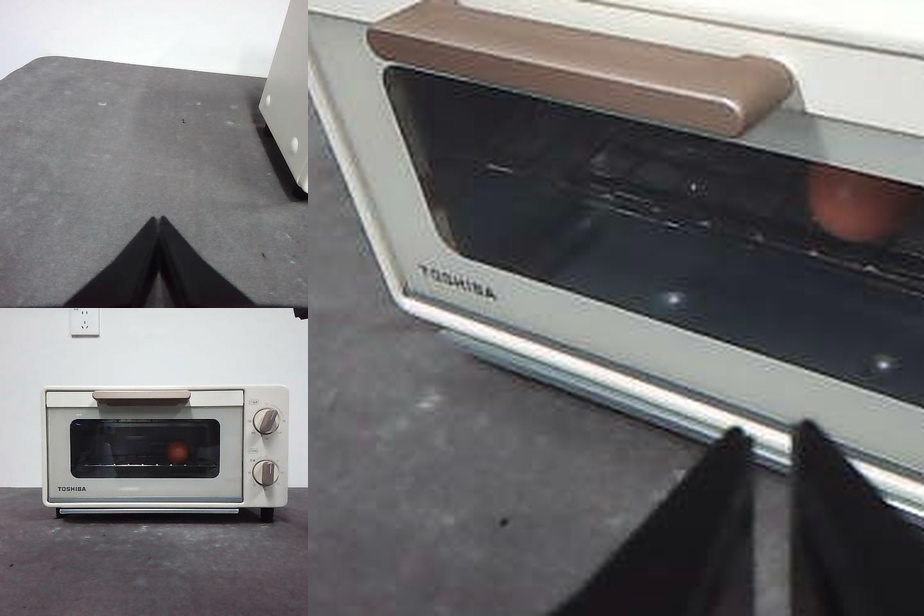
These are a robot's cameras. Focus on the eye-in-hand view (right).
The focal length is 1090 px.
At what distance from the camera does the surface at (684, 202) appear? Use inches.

That's 17.9 inches.

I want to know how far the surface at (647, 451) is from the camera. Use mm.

449 millimetres.

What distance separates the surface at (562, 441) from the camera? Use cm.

Somewhere near 46.1 centimetres.

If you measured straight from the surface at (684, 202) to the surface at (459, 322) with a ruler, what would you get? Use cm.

10.9 centimetres or so.

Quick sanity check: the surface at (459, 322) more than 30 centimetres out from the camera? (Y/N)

Y

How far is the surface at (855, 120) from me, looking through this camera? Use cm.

I'd estimate 28.4 centimetres.

